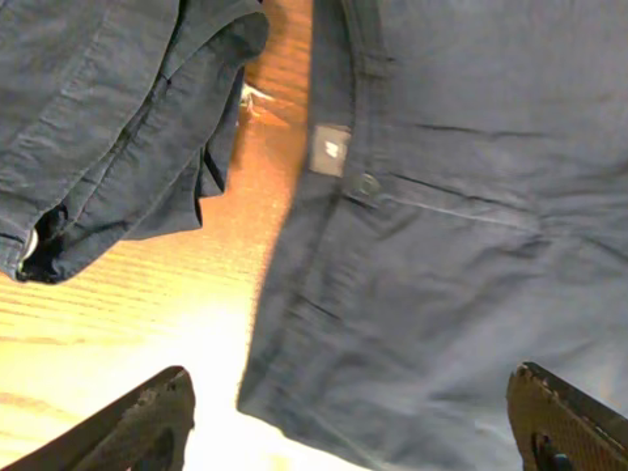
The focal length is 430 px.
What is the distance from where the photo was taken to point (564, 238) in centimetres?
36.2

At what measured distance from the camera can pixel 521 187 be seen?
0.36 metres

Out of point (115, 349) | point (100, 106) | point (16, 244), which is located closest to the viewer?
point (16, 244)

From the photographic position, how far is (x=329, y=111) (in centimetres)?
35.3

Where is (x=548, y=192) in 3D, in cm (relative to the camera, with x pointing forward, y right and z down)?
(36.2, 21.0, -3.8)

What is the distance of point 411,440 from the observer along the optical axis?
1.142 ft

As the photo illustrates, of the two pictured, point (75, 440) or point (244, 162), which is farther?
point (244, 162)

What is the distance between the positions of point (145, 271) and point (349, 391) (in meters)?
0.19

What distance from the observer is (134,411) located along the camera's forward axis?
7.4 cm

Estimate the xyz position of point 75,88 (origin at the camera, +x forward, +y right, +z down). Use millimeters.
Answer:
(253, -135, -84)

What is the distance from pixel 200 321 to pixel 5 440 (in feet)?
0.53

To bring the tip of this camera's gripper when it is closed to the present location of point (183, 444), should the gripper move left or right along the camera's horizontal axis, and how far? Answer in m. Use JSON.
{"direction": "left", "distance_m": 0.036}

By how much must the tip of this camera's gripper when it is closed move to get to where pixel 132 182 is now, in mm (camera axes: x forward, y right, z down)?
(174, -117, -66)

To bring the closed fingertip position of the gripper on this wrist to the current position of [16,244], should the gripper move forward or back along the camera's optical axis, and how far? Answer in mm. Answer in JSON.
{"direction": "forward", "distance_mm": 120}

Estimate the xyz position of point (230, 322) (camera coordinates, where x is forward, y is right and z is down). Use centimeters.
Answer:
(34.3, -6.5, 6.9)

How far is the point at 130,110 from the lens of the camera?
10.13 inches

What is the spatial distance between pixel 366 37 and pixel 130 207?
9.25 inches

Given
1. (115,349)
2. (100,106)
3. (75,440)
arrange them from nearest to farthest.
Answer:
(75,440), (100,106), (115,349)

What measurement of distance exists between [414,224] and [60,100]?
10.16 inches

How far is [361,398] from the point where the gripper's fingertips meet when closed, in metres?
0.27

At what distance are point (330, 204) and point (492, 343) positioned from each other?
0.18m

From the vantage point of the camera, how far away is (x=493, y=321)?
355mm

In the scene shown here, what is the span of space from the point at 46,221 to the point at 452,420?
329 millimetres

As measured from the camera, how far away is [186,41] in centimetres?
27.0

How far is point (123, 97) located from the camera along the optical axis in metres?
0.26

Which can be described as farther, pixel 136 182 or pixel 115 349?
pixel 115 349
